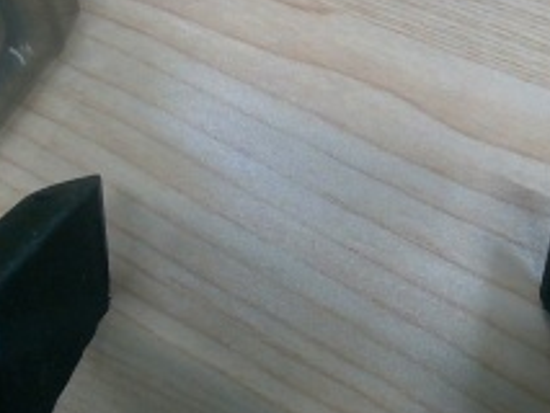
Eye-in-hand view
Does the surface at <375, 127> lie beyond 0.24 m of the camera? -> nope
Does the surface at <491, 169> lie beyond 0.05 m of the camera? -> yep
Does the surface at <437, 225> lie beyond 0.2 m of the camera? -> nope
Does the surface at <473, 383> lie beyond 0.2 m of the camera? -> nope
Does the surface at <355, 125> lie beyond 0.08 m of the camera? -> yep
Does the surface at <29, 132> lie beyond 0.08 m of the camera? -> yep
